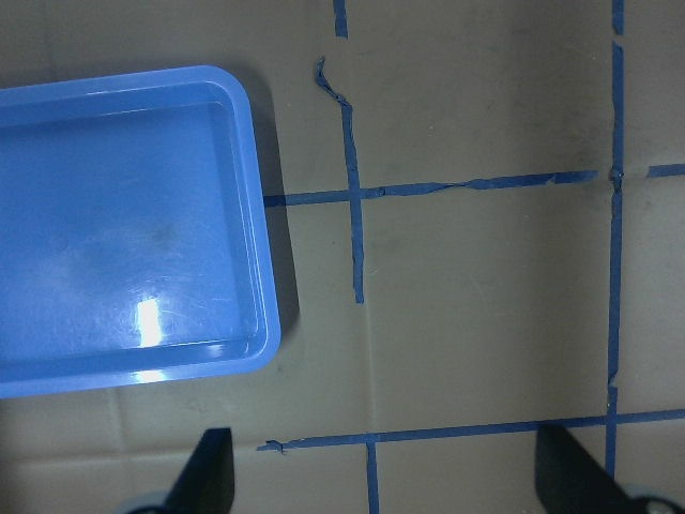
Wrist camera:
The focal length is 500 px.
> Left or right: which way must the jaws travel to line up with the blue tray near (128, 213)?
left
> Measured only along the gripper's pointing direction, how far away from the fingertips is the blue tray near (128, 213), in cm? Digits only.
30.3
